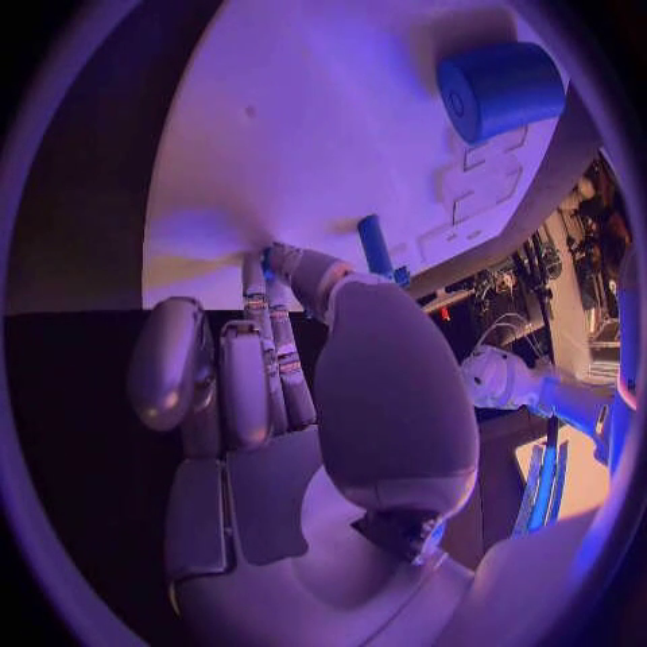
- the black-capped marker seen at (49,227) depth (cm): Black-capped marker not found
- the point at (196,237) camera range (cm): 9.1
- 3D dist the single blue peg seen at (376,245) to the point at (298,189) (cm): 5.9
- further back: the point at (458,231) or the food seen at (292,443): Not visible
